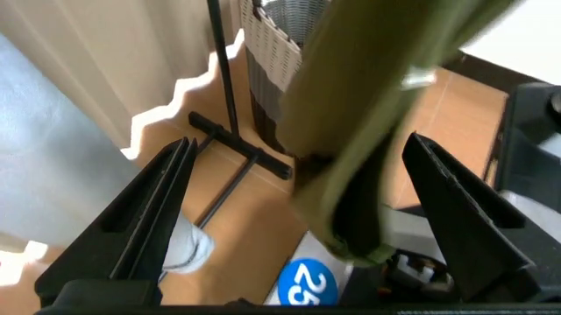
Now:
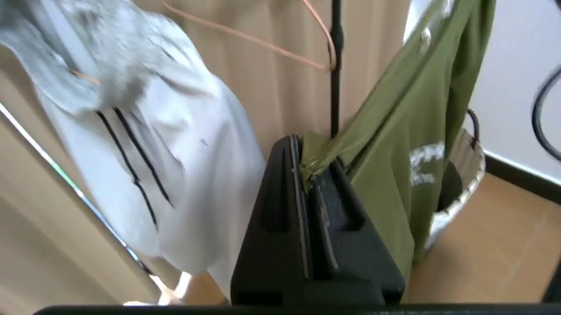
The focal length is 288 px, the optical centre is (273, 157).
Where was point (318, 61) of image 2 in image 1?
out of view
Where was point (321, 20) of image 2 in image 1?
out of view
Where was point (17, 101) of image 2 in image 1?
out of view
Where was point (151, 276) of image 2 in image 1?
out of view
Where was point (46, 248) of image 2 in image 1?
out of view
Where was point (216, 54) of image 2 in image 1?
out of view
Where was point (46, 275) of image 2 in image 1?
out of view
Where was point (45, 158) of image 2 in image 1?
out of view
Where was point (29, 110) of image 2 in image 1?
out of view
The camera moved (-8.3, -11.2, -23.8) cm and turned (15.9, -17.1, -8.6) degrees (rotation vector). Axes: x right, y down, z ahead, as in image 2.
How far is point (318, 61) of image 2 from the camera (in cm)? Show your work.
In image 1: out of view, so can't triangulate
Depth ~ 98.3 cm
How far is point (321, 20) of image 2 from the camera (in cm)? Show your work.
In image 1: out of view, so can't triangulate
Depth ~ 89.2 cm
